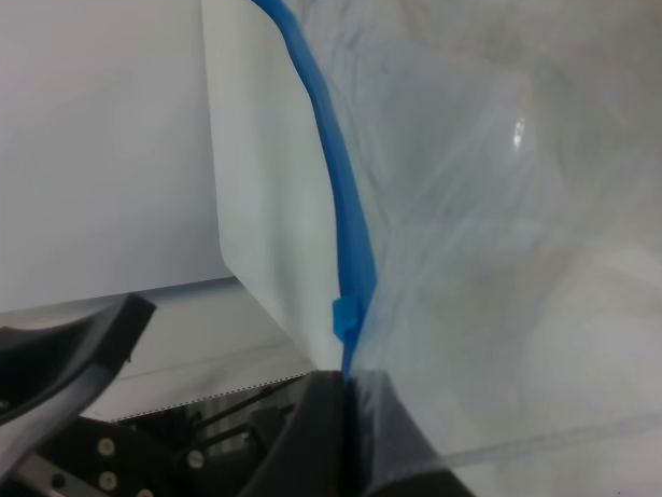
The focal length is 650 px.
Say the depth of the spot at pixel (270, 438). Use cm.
Around 58.5 centimeters.
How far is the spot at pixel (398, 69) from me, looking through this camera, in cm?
Its depth is about 43.3 centimeters.
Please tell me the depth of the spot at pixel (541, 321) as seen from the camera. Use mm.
The spot at pixel (541, 321) sits about 333 millimeters away.
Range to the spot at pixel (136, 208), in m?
The spot at pixel (136, 208) sits about 0.853 meters away.
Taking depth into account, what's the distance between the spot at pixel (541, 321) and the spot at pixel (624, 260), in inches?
They're about 2.2 inches apart.
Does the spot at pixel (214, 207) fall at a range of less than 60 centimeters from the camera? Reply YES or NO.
NO
